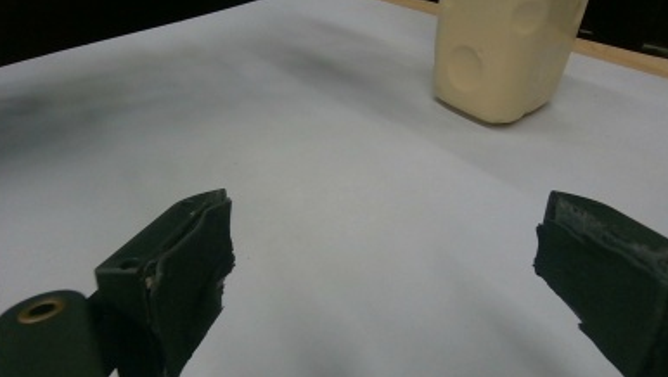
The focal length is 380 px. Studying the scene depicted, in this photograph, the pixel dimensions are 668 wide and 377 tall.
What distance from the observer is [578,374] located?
152 mm

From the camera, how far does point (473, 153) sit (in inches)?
10.54

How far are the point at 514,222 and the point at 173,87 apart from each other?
0.34 metres

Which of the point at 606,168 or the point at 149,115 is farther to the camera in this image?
the point at 149,115

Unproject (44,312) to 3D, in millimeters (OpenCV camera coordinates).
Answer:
(-48, 20, 63)

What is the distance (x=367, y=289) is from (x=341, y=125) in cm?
15.6

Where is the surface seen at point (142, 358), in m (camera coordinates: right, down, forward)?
(-0.034, 0.030, 0.067)

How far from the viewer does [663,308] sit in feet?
0.20

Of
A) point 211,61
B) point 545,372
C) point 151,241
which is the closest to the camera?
point 151,241

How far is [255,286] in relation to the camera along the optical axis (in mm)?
199

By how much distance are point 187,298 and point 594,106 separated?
0.35 m

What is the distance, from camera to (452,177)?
251 mm

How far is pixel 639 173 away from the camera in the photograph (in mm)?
239

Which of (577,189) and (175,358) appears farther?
(577,189)

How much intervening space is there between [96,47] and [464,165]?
0.49 metres

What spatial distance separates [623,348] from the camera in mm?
69

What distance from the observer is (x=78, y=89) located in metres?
0.40

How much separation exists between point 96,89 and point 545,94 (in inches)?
16.89

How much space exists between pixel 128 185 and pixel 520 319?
0.26m

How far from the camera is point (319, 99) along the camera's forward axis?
343 millimetres

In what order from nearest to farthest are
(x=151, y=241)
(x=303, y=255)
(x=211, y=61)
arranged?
(x=151, y=241) < (x=303, y=255) < (x=211, y=61)

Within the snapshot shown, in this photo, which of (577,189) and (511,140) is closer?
(577,189)

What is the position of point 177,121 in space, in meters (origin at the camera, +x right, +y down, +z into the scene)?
(-0.137, -0.058, 0.333)
